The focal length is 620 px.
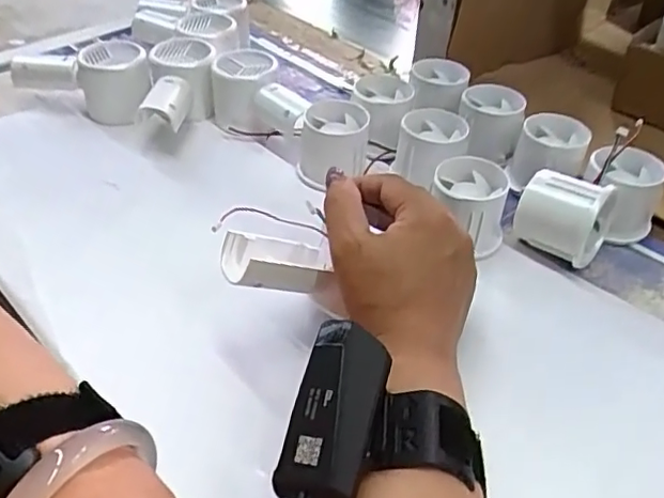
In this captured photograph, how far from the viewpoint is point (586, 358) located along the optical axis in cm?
37.0

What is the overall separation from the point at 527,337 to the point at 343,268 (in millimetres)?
146

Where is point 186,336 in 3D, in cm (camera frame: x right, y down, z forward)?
(-8.7, 5.2, 37.2)

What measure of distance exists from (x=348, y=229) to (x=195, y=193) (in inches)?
6.87

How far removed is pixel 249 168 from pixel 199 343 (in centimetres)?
17.6

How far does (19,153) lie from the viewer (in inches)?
19.81

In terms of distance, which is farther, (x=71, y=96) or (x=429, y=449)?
(x=71, y=96)

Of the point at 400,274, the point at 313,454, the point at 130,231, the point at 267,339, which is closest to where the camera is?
the point at 313,454

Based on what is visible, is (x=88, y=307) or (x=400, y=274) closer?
(x=400, y=274)

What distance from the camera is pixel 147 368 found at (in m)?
0.36

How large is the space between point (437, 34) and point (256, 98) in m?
0.20

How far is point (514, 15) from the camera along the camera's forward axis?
59.5 cm

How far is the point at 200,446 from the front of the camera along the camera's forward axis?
33.2cm

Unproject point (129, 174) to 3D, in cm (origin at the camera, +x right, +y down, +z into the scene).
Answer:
(-15.4, -5.7, 47.3)

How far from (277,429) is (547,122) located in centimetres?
31.7

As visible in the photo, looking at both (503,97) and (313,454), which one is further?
(503,97)

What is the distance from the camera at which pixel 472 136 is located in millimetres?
496

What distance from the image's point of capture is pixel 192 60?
0.54 metres

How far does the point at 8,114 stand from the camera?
536mm

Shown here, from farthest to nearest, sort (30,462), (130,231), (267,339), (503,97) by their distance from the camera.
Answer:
(503,97)
(130,231)
(267,339)
(30,462)

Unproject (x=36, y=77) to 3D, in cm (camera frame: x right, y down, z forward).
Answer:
(-25.8, -15.0, 54.3)

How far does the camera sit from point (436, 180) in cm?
41.6

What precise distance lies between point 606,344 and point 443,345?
13.5 centimetres
